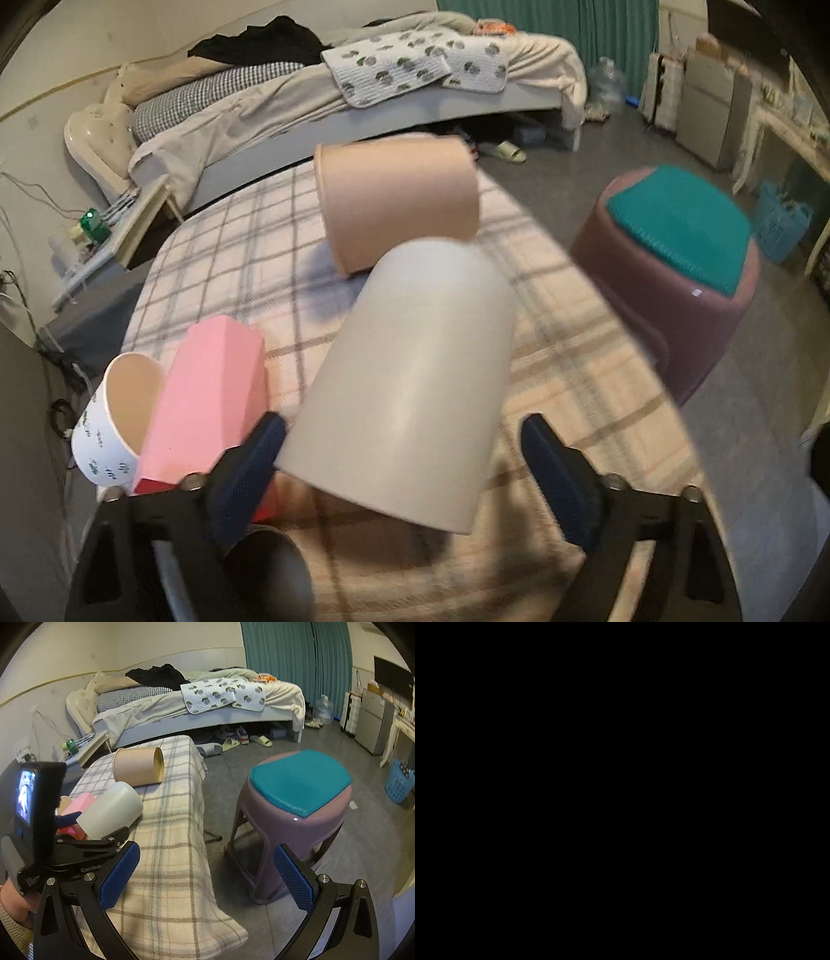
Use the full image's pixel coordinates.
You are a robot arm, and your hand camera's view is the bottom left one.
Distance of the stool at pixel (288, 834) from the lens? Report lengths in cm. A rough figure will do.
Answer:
29 cm
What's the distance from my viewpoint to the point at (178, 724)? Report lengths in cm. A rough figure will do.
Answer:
119 cm
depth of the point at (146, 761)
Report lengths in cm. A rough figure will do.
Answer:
27 cm
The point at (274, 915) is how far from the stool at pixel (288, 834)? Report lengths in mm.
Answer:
462 mm
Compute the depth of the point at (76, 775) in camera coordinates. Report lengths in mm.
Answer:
597 mm
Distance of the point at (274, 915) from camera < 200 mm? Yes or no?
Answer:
no
